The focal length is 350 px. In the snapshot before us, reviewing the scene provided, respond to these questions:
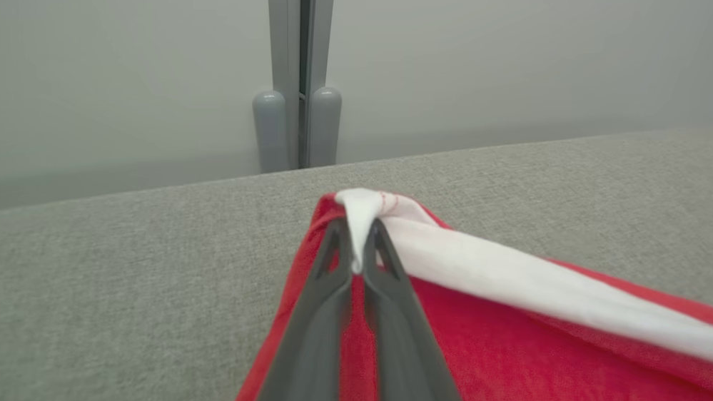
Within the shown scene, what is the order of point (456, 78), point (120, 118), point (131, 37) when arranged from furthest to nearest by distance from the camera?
point (456, 78)
point (120, 118)
point (131, 37)

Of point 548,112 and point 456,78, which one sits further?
point 548,112

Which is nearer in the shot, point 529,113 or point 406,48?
point 406,48

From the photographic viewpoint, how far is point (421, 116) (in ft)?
1.61

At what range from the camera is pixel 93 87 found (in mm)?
347

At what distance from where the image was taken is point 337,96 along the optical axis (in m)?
0.43

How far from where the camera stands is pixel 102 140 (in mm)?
398

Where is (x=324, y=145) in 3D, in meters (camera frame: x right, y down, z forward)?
(-0.043, -0.074, 0.477)

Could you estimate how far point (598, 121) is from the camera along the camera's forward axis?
58.6 centimetres

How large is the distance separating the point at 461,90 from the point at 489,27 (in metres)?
0.09

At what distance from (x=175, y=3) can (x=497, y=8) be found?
1.074 feet

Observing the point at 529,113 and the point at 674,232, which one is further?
the point at 529,113

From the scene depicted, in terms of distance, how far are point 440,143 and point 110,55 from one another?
421mm

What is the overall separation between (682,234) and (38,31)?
1.616ft

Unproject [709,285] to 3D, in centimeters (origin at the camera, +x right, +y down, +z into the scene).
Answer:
(16.8, 4.0, 15.6)

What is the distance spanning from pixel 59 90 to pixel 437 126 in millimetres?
444

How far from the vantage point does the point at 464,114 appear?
50.6cm

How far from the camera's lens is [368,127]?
0.48 m

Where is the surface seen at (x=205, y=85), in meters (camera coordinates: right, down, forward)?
(-0.161, -0.122, 0.377)

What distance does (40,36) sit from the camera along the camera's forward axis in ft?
0.99

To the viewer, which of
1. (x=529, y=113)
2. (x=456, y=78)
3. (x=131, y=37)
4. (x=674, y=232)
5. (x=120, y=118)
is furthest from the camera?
(x=529, y=113)

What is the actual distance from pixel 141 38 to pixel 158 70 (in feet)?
0.11

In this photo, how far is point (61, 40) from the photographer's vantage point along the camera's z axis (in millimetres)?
307
